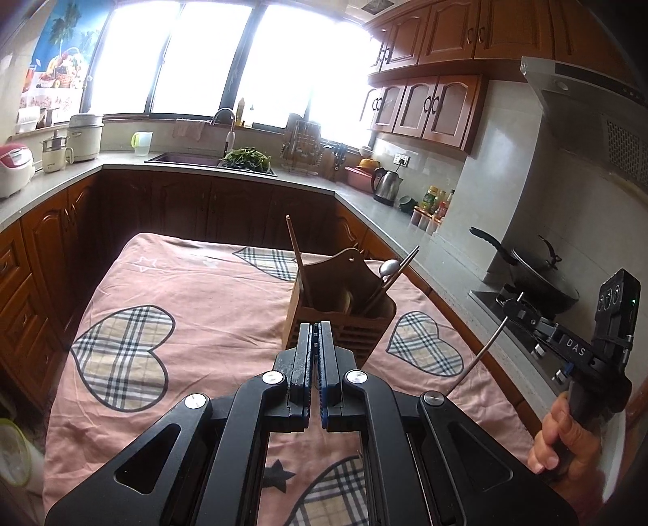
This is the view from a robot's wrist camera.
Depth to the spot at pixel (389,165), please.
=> 1.832 meters, roughly.
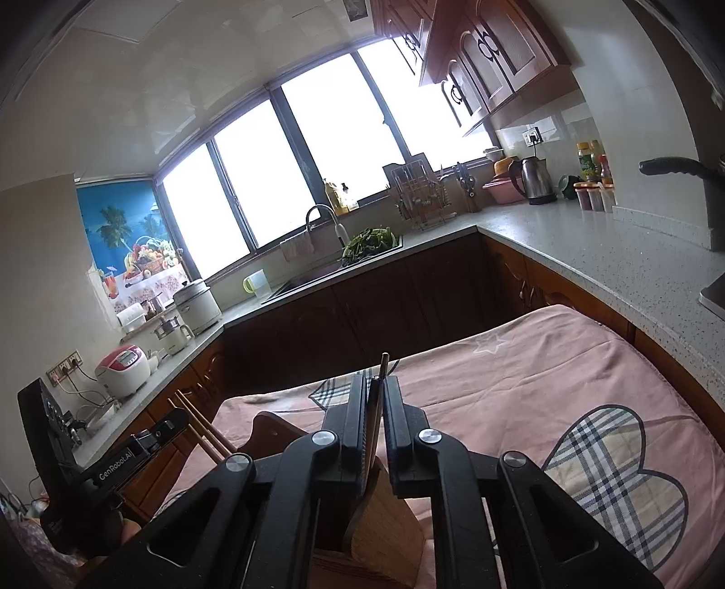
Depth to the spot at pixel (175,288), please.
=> 1.896 meters, roughly.
